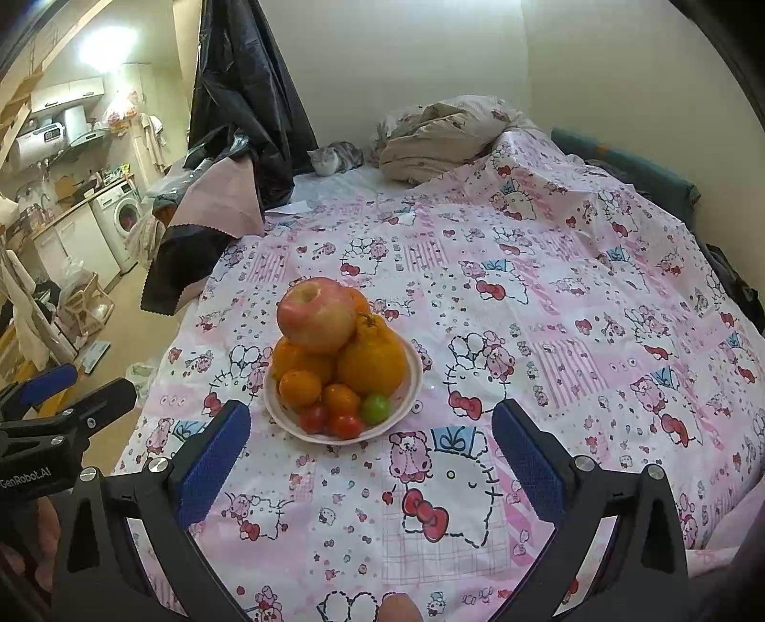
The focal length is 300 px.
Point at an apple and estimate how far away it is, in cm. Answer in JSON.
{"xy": [317, 312], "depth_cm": 27.7}
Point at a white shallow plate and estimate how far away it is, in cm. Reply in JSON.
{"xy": [405, 396], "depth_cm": 33.3}
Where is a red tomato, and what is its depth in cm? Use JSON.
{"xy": [314, 417], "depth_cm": 29.6}
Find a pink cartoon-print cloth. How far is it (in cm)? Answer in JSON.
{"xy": [530, 275], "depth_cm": 47.5}
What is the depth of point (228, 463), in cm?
8.9
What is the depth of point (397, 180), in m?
1.05
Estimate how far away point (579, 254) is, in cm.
50.9
